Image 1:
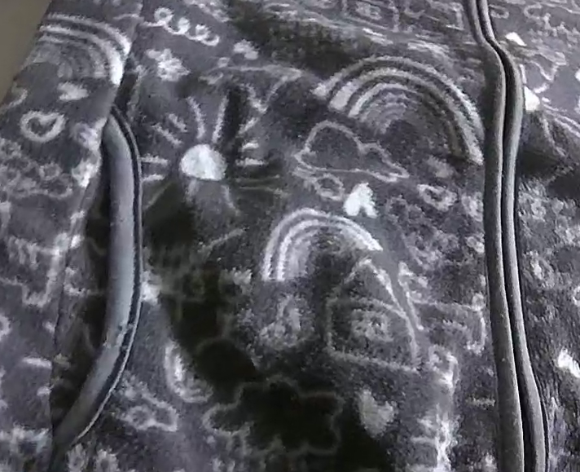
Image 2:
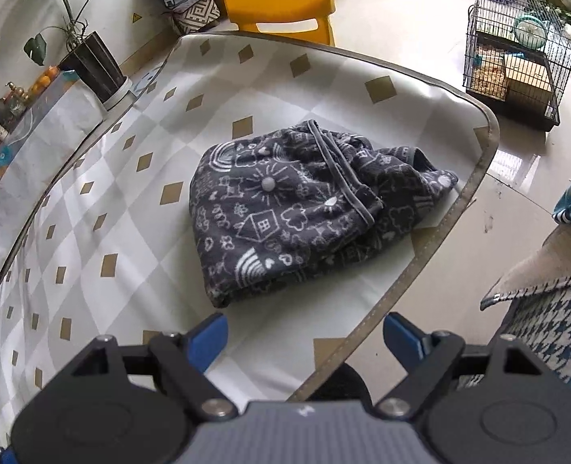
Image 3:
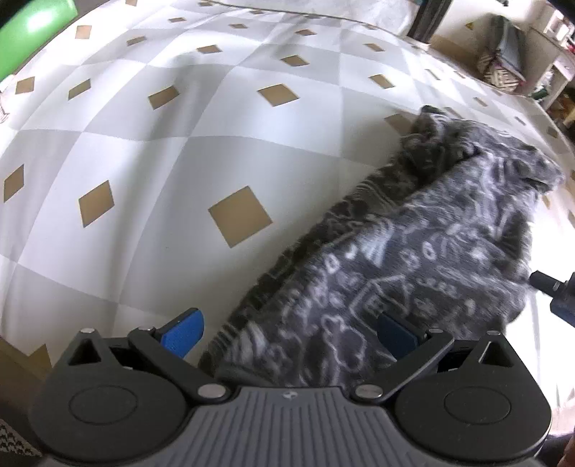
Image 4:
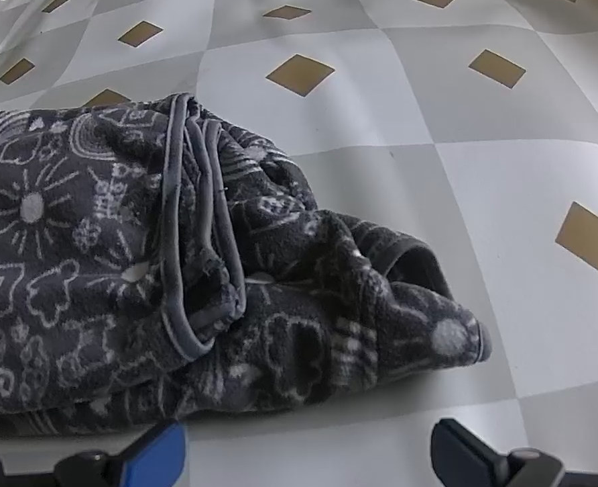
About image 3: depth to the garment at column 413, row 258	8 inches
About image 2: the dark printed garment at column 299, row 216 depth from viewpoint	13 inches
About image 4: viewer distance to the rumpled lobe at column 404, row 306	8 inches
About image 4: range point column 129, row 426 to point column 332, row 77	12 inches
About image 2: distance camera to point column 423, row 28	39 inches
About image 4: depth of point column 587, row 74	16 inches
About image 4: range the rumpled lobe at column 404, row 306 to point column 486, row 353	2 inches
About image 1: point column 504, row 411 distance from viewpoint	7 inches
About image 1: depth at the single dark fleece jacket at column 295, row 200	8 inches
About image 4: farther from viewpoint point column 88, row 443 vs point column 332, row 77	point column 332, row 77
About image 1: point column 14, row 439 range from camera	6 inches
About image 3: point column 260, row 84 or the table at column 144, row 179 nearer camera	the table at column 144, row 179
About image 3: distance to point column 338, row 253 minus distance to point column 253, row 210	-2 inches
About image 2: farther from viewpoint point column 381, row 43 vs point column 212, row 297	point column 381, row 43
